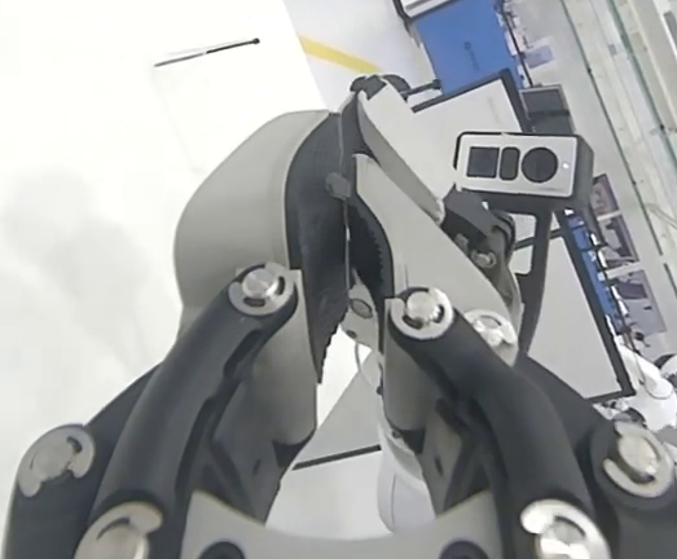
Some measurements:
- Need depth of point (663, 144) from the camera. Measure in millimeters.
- roughly 4301 millimeters
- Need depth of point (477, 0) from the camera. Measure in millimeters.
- roughly 3589 millimeters
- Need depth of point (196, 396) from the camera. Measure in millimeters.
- roughly 84 millimeters
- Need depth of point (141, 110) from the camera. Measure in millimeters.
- roughly 364 millimeters
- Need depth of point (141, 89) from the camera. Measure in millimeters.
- roughly 369 millimeters
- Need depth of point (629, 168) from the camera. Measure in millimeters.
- roughly 4416 millimeters
